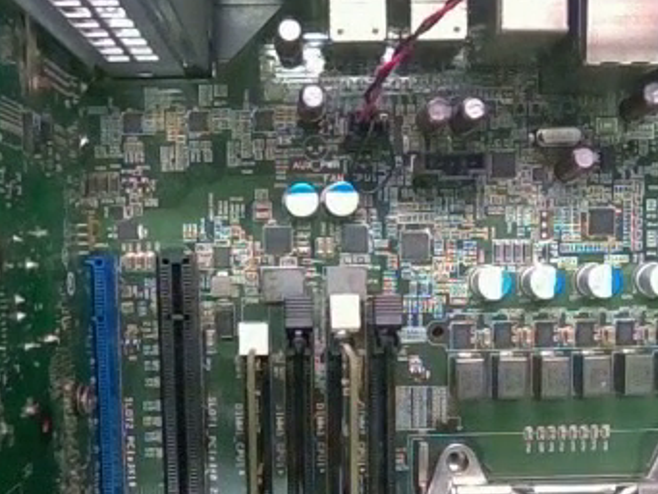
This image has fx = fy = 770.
The z-distance from the camera to the spot at pixel (311, 35) is 18.5 cm.
The camera is separated from the spot at pixel (361, 340) by 18.0 cm.
The vector from the spot at pixel (552, 303) to the spot at pixel (311, 35) has a length of 8.7 cm.
The distance from the spot at pixel (577, 373) to the spot at pixel (361, 340) is 5.5 cm.
The real-world distance between the spot at pixel (373, 64) and the spot at pixel (587, 454) is approximately 11.0 cm.
The estimated depth of the spot at pixel (363, 411) from the camera is 18.1 cm.
In this image, the depth of the spot at pixel (587, 454) is roughly 19.1 cm.
